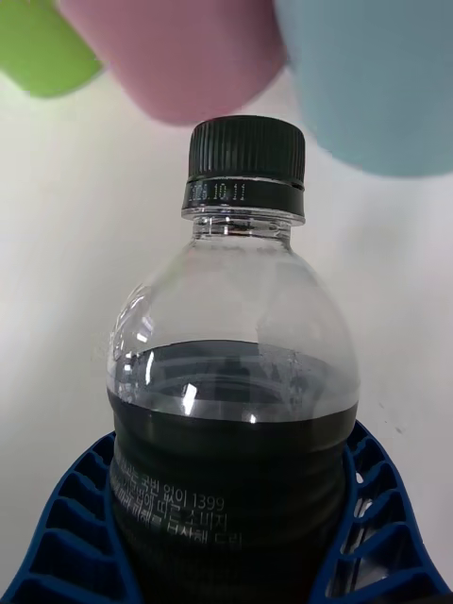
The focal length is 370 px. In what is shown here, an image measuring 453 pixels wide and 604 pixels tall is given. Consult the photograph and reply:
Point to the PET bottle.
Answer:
(233, 377)

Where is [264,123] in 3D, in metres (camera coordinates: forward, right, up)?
(0.092, 0.011, 0.046)

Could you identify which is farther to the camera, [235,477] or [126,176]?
[126,176]

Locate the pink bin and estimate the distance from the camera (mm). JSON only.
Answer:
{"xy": [175, 51], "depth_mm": 235}

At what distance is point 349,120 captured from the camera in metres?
0.203

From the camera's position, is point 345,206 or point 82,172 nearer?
point 345,206

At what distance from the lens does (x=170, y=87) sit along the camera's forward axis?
265 mm

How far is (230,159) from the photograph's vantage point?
93mm

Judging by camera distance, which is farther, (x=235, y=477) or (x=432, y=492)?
(x=432, y=492)

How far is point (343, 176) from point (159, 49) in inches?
5.70

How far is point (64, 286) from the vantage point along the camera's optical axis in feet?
1.040

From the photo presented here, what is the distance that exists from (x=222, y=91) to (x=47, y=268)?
0.684ft

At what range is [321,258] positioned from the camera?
9.48 inches

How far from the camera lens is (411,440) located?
0.198m

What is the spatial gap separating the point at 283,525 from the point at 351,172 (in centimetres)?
22.7

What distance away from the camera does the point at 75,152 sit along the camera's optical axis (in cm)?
35.6

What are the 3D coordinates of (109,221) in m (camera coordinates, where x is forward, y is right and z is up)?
(0.317, -0.096, 0.071)

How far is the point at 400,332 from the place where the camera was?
0.212 m

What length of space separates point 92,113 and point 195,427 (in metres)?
0.374
